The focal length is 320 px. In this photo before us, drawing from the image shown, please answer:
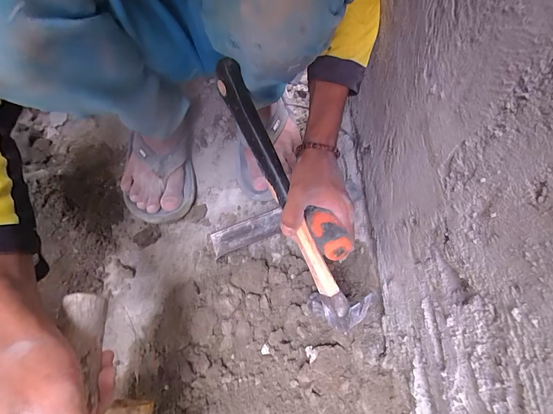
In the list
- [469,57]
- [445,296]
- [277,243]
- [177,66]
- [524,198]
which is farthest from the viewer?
[277,243]

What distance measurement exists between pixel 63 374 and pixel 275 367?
29.5 centimetres

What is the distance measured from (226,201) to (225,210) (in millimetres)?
17

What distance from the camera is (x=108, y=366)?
0.868ft

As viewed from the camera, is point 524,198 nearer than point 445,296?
Yes

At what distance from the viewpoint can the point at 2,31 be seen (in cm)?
20.2

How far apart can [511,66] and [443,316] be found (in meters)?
0.177

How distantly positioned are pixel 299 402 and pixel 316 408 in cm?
2.4

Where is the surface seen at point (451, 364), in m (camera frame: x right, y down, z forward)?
(0.130, 0.117, 0.232)

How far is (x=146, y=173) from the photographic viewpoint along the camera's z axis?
537mm

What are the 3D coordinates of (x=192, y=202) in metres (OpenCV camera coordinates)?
(-0.140, -0.007, 0.542)

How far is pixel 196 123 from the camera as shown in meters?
0.624

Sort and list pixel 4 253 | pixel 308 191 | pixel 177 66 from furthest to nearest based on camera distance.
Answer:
pixel 177 66, pixel 308 191, pixel 4 253

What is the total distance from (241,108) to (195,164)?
271 millimetres

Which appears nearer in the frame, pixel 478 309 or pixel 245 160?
pixel 478 309

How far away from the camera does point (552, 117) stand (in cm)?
13.0

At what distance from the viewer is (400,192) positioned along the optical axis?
0.324 meters

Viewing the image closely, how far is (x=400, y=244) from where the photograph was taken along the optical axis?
33.3 centimetres

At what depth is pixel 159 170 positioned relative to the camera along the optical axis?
1.726 ft

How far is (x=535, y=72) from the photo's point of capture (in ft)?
0.452

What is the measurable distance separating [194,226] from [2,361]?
1.127ft

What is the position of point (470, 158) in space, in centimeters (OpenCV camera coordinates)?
(12.0, -3.0, 19.3)

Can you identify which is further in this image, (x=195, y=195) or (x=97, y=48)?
(x=195, y=195)
